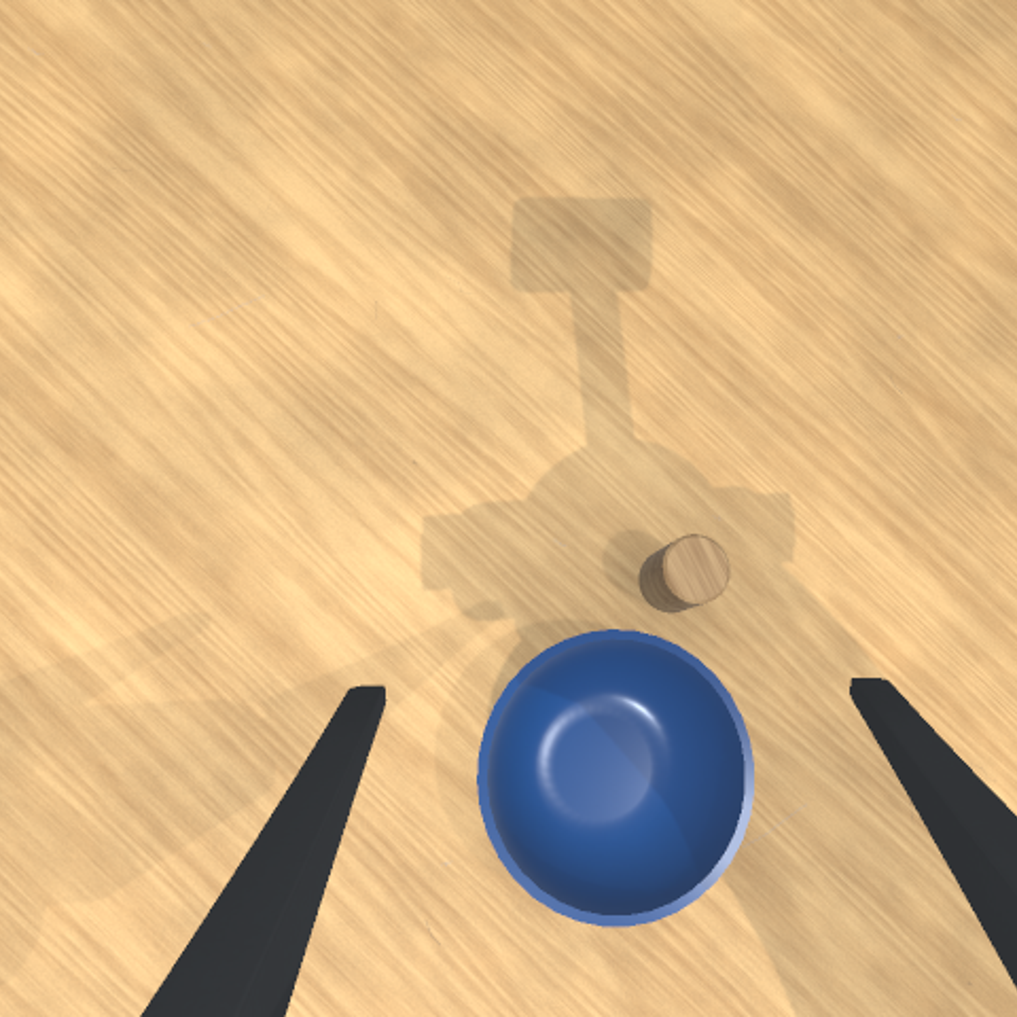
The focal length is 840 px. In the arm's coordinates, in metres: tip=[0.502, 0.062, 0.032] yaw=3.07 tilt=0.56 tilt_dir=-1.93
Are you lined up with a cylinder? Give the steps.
Cylinder: at (685, 575)
Going straight down, the gripper lands at: (535, 692)
Offset right in the image ~ 0.045 m
Offset up in the image ~ 0.035 m
Image right, in the arm's axes = (cos(yaw), sin(yaw)) = (cos(3.07), sin(3.07)) = (-0.997, 0.072)
Image up, in the arm's axes = (-sin(yaw), cos(yaw)) = (-0.072, -0.997)
Move = offset right * image right + offset up * image up = 0.045 * (-0.997, 0.072) + 0.035 * (-0.072, -0.997) = (-0.047, -0.032) m
Target = tip + move = (0.502, 0.062) + (-0.047, -0.032) = (0.455, 0.030) m
Length of the move = sqrt((-0.047)**2 + (-0.032)**2) = 0.057 m
Lined up (within 0.02 m)? 0.057 >= 0.02, so no
